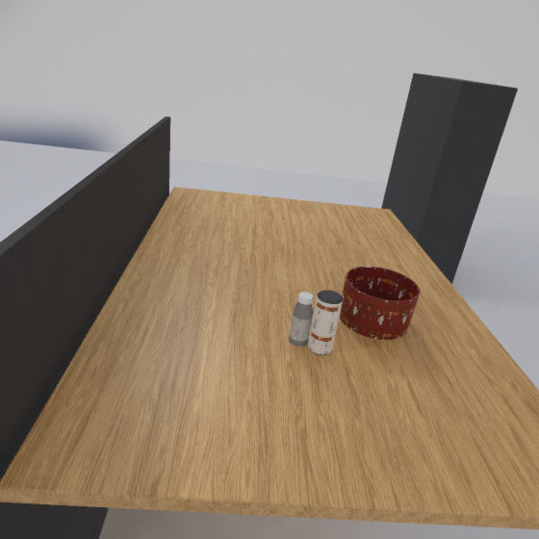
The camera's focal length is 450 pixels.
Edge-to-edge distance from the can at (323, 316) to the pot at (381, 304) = 92 mm
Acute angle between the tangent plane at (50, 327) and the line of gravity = 0 degrees
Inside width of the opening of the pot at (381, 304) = 167 mm
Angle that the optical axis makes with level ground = 26 degrees
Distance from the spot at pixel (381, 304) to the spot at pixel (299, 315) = 193 mm
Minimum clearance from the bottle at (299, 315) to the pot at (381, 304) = 121 mm
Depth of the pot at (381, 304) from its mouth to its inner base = 102 mm
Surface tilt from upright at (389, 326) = 2 degrees
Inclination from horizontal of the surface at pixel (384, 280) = 89 degrees
